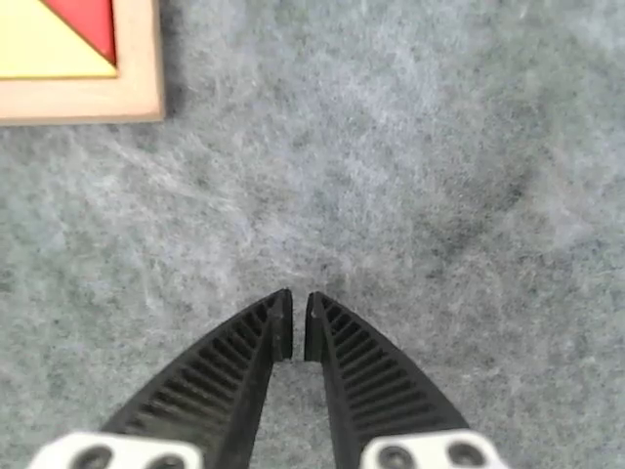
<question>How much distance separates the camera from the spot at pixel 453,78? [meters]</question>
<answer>0.137 m</answer>
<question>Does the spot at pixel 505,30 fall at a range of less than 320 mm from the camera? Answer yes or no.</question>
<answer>Yes</answer>
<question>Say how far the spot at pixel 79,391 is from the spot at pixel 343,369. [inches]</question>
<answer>3.2 in</answer>
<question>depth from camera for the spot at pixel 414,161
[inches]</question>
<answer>5.4 in</answer>
